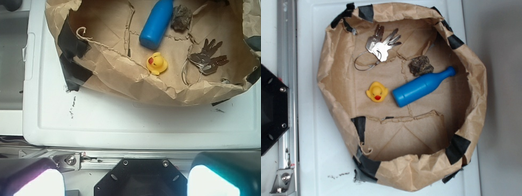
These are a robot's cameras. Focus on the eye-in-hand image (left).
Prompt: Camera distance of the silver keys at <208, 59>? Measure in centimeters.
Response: 29.2cm, roughly.

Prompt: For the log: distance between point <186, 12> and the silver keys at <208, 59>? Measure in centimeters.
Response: I'd say 8.3cm.

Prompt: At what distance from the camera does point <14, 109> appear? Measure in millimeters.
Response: 293mm from the camera.

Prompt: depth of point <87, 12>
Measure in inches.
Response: 11.7in from the camera.

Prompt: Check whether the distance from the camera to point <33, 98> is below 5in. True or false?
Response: false

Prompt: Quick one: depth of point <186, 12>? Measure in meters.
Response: I'd estimate 0.277m.

